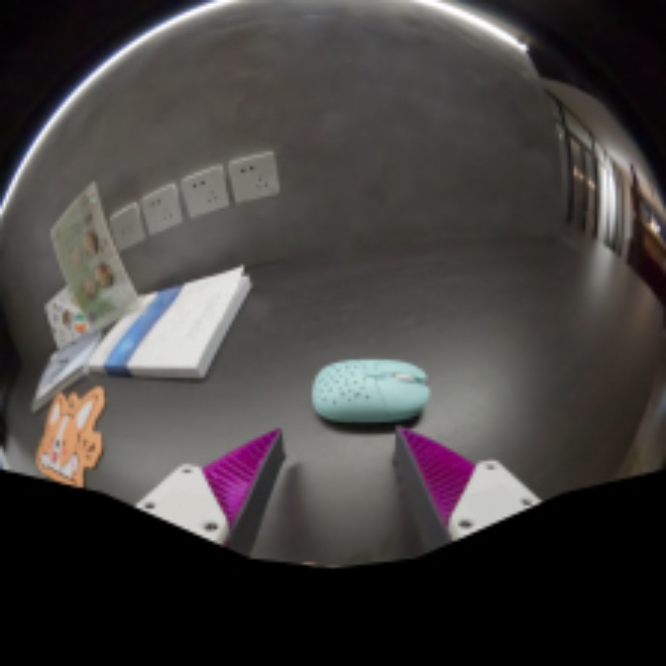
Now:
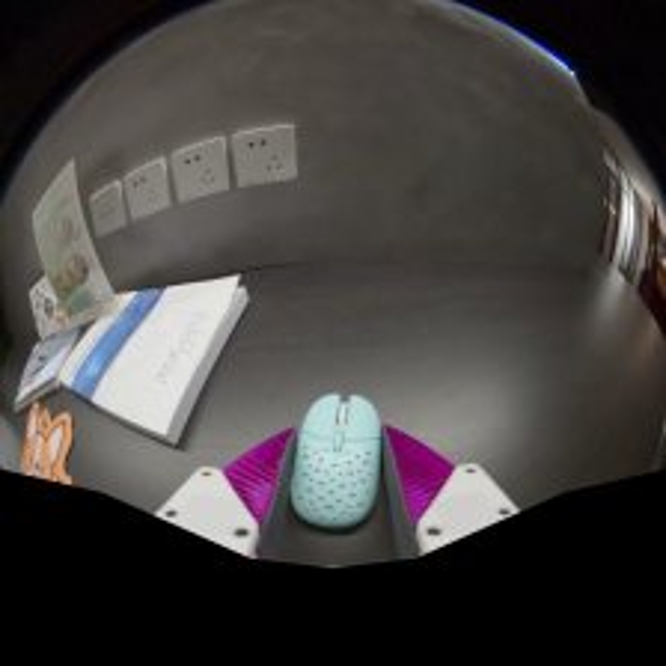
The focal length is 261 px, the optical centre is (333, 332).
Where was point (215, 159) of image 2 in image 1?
[216, 182]
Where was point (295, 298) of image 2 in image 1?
[287, 281]
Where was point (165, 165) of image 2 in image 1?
[176, 189]
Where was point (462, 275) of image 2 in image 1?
[420, 251]
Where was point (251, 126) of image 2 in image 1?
[241, 155]
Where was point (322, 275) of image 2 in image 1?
[307, 264]
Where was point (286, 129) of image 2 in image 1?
[268, 155]
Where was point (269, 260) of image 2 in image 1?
[264, 258]
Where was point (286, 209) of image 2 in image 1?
[274, 217]
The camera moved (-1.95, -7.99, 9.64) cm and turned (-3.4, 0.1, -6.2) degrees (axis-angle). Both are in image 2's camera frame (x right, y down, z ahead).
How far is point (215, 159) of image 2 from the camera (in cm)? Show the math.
Same point in image 1: (216, 182)
Lens distortion: too large to triangulate
Depth by eye ≈ 28.3 cm
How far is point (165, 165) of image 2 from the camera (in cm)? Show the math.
Same point in image 1: (176, 189)
Lens distortion: too large to triangulate
Depth by eye ≈ 26.6 cm
